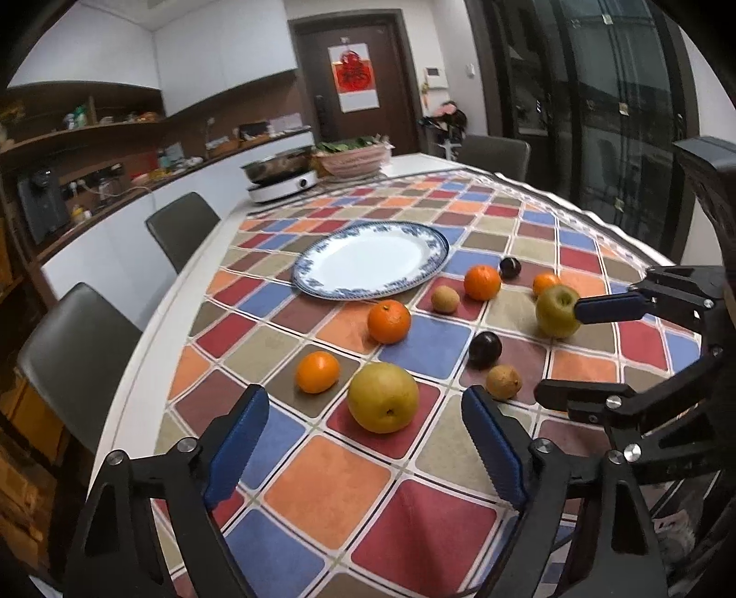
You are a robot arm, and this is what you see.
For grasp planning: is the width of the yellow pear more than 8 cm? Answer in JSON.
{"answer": false}
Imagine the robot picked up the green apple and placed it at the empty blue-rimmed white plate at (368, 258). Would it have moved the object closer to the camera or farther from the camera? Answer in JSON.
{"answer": "farther"}
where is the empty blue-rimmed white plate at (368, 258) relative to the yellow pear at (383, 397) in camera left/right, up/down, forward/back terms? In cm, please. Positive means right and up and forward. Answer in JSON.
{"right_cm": -0.6, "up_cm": 12.9, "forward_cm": 22.4}
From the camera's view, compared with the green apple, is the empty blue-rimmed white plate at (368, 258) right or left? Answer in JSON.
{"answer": "left"}
